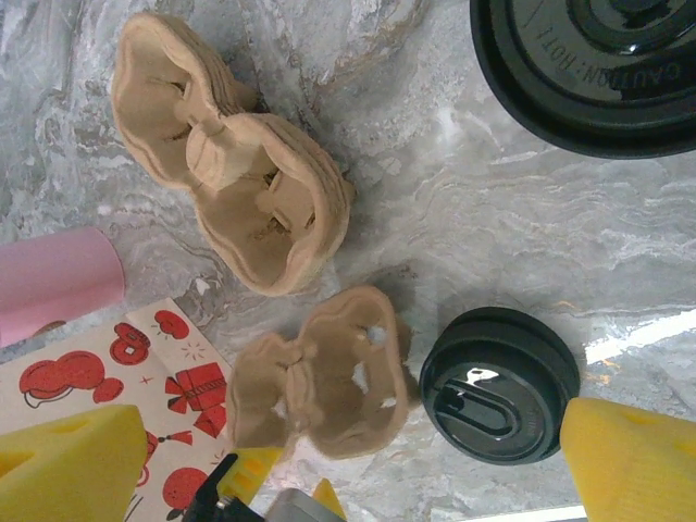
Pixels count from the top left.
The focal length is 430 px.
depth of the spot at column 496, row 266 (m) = 0.26
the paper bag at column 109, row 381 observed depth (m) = 0.37
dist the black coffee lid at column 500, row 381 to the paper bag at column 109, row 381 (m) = 0.33
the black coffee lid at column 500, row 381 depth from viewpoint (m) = 0.23
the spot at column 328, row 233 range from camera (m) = 0.25
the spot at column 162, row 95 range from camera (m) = 0.33
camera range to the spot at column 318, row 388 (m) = 0.31
